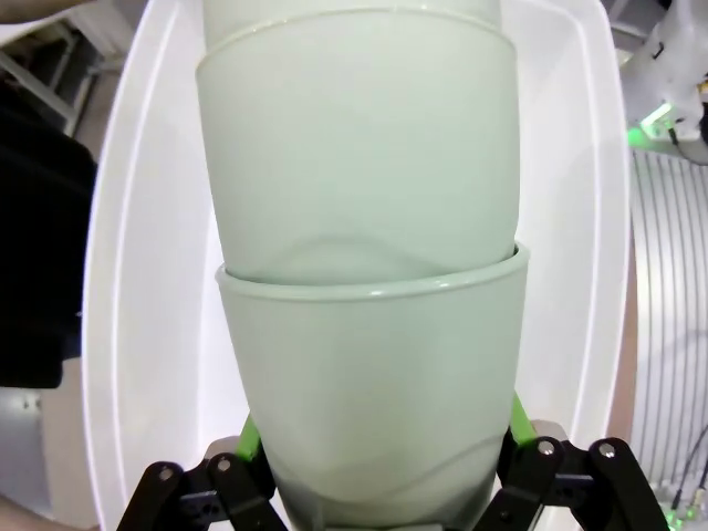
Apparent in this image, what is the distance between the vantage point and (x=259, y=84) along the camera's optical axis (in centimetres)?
6.3

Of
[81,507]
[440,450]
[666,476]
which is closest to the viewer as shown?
[440,450]

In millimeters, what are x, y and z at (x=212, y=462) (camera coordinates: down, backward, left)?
(51, -95, 39)

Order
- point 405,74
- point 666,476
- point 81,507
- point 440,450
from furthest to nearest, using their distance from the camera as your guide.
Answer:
point 81,507 → point 666,476 → point 440,450 → point 405,74

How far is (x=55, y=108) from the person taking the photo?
1.364 m

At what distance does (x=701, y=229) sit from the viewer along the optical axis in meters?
0.546

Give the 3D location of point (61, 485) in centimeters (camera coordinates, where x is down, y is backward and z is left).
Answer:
(94.7, -126.0, 132.6)

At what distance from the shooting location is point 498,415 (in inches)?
3.63

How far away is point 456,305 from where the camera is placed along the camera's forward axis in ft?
0.239

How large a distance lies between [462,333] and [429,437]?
0.082 feet

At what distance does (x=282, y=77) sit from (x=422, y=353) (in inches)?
2.19

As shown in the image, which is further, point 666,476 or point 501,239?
point 666,476

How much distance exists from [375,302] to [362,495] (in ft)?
0.164

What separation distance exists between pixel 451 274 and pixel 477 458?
53 mm

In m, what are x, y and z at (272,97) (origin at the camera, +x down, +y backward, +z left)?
(-0.030, -0.063, 0.014)

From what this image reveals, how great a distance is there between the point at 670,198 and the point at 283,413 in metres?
0.772

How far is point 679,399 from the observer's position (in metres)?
0.498

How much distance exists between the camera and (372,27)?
0.057 meters

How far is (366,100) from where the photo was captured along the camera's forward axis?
0.061 m

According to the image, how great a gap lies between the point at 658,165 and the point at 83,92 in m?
2.334

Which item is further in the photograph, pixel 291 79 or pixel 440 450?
pixel 440 450

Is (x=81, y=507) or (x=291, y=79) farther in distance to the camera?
(x=81, y=507)

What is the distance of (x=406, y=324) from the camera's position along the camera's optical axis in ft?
0.233
